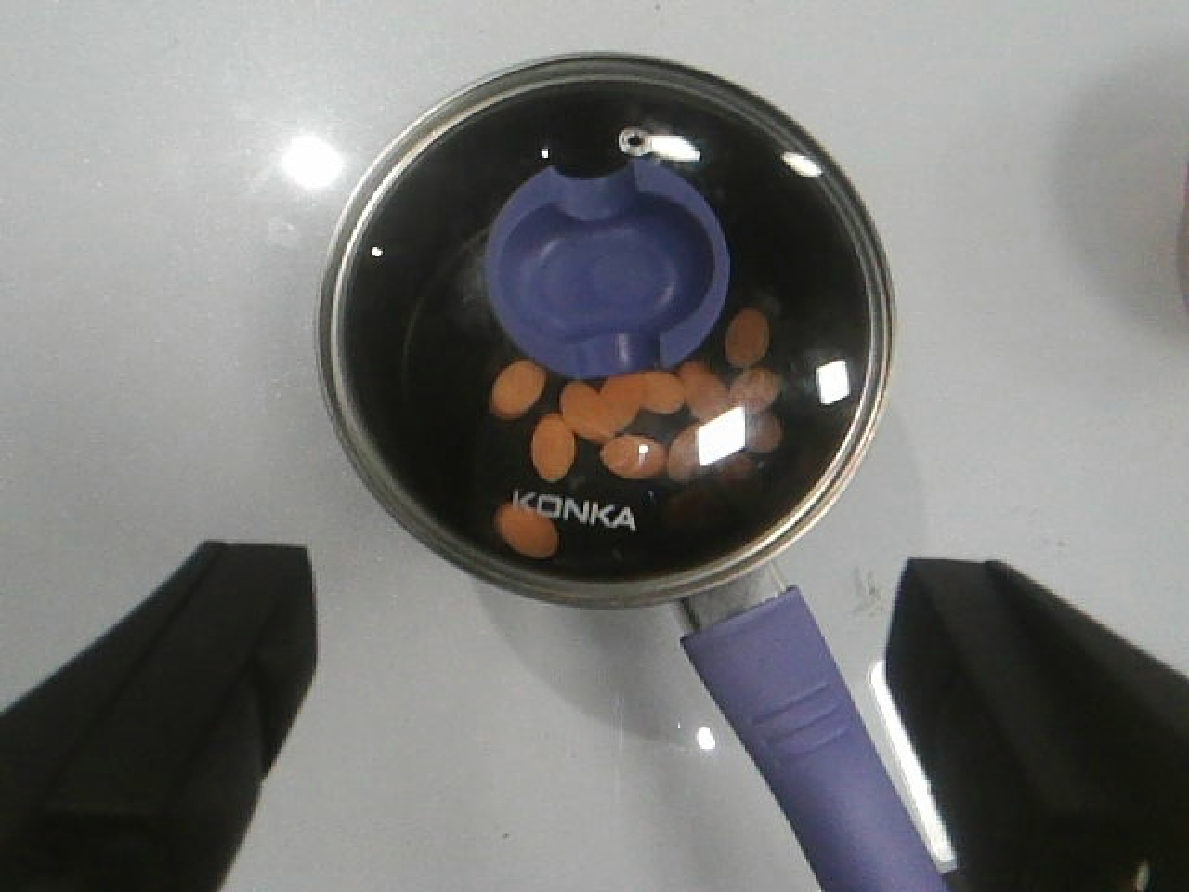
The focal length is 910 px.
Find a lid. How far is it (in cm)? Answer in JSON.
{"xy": [604, 335], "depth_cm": 22.3}
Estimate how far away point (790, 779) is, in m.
0.245
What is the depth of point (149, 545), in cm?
34.7
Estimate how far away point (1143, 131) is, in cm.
37.6
